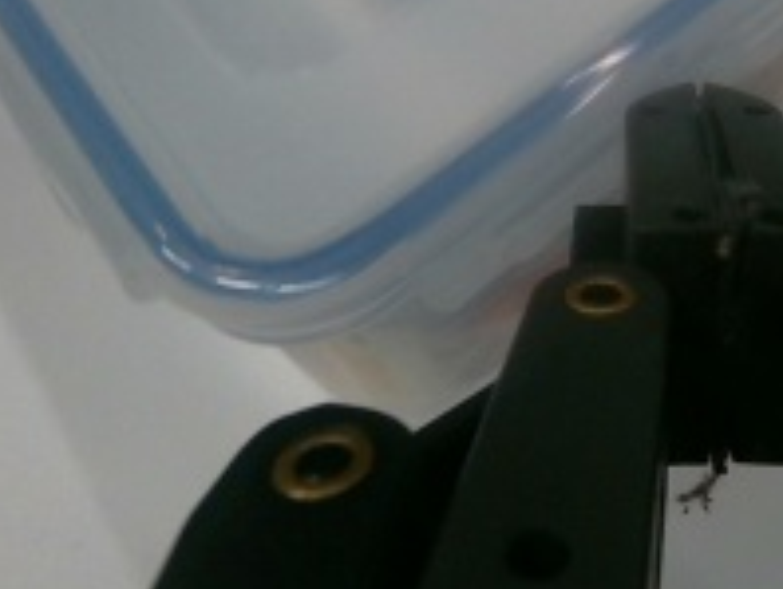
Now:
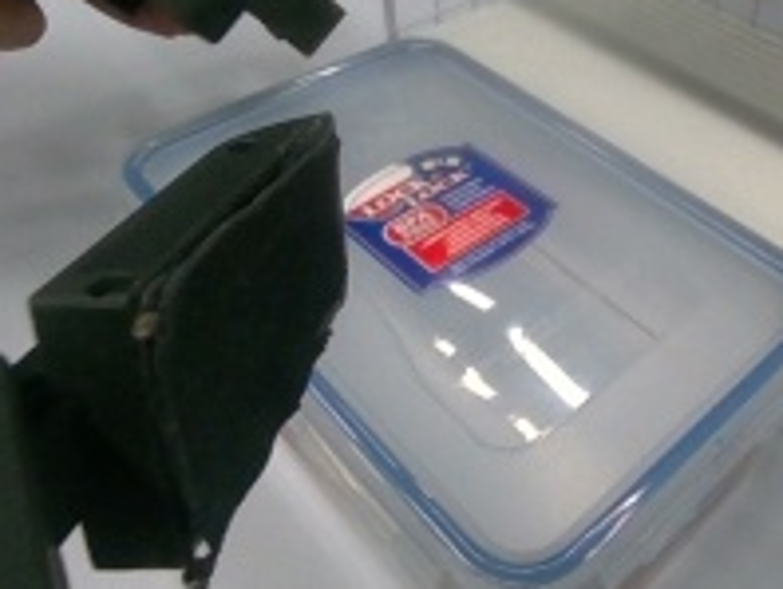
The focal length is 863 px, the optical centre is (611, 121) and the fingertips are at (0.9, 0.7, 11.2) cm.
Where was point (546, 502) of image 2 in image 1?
[337, 156]
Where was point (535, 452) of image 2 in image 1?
[330, 74]
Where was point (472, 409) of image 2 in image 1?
[233, 8]
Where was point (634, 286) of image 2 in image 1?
out of view
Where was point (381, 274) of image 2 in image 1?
out of view
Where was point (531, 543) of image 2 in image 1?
[295, 225]
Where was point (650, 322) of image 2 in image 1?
out of view
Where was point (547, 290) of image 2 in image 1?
out of view
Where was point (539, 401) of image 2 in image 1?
out of view
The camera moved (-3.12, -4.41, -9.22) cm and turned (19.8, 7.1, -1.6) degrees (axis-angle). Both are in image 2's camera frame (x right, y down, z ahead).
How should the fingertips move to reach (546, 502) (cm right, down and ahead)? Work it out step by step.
In image 1: (337, 156)
Lens distortion: small
Corrected for the turn = (337, 156) rotated by (-19.8, -7.1, 1.6) degrees = (180, 472)
Shift in x = 180 - 546 = -366 px
Pixels from centre = 180 - 611 = -431 px
Depth = (focal length × move right - pixels from centre × move ahead) / shift = (863 × (-3.12) - (-431) × (-9.22)) / (-366) = (-2692.56 - 3973.82) / (-366) = -6666.38 / (-366) = 18.2 cm
Right of the camera = (x - centre x) × depth / focal length = (546 - 611) × 18.2 / 863 = -1.4 cm
Down from the camera = (y - centre y) × depth / focal length = (502 - 121) × 18.2 / 863 = 8.0 cm
Offset = (right, down, depth) - fingertips = (-1.4, 8.0, 18.2) - (0.9, 0.7, 11.2) = (-2.3, 7.3, 7.0) cm
Between the fingers? no
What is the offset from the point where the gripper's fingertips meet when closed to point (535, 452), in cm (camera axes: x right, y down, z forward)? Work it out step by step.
In image 1: (330, 74)
Lens distortion: small
Corrected for the turn = (330, 74) rotated by (-19.8, -7.1, 1.6) degrees = (187, 375)
Shift in x = 187 - 535 = -348 px
Pixels from centre = 187 - 611 = -424 px
Depth = (focal length × move right - pixels from centre × move ahead) / shift = (863 × (-3.12) - (-424) × (-9.22)) / (-348) = (-2692.56 - 3909.28) / (-348) = -6601.84 / (-348) = 19.0 cm
Right of the camera = (x - centre x) × depth / focal length = (535 - 611) × 19.0 / 863 = -1.7 cm
Down from the camera = (y - centre y) × depth / focal length = (452 - 121) × 19.0 / 863 = 7.3 cm
Offset = (right, down, depth) - fingertips = (-1.7, 7.3, 19.0) - (0.9, 0.7, 11.2) = (-2.6, 6.6, 7.8) cm
Between the fingers? no
